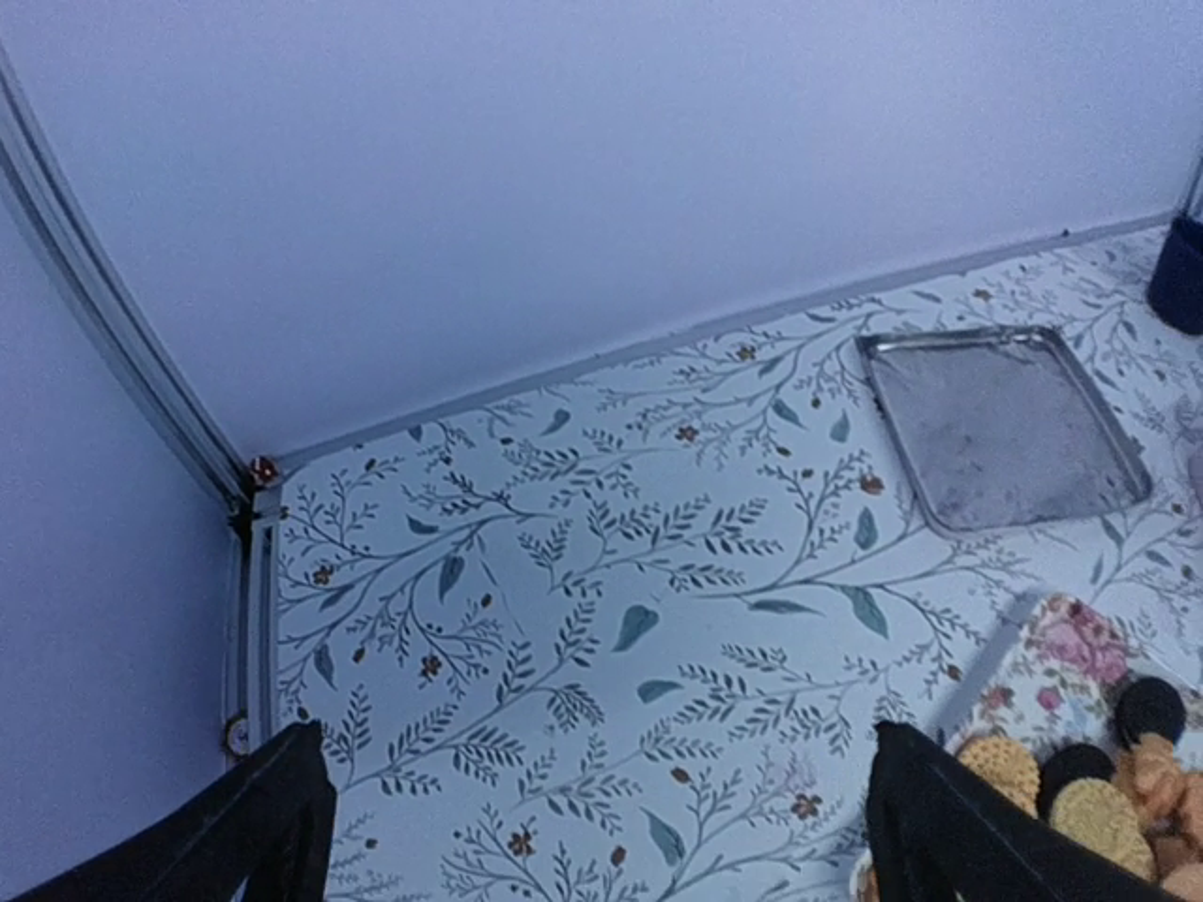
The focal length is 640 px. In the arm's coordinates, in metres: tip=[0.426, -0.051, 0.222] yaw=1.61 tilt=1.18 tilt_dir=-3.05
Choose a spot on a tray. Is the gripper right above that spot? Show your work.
Tray: pixel (1008, 436)
Where the gripper would land: (659, 863)
Gap right in the image: about 0.260 m
Gap up in the image: about 0.234 m
Image right, in the arm's axes = (cos(yaw), sin(yaw)) = (cos(1.61), sin(1.61)) = (-0.039, 0.999)
Image up, in the arm's axes = (-sin(yaw), cos(yaw)) = (-0.999, -0.039)
Move = gap right * image right + gap up * image up = 0.260 * (-0.039, 0.999) + 0.234 * (-0.999, -0.039) = (-0.244, 0.251) m
New position = tip + move = (0.426, -0.051) + (-0.244, 0.251) = (0.182, 0.200) m
Distance to move = sqrt((-0.244)^2 + 0.251^2) = 0.350 m
Lined up (within 0.02 m)? 0.350 >= 0.02, so no
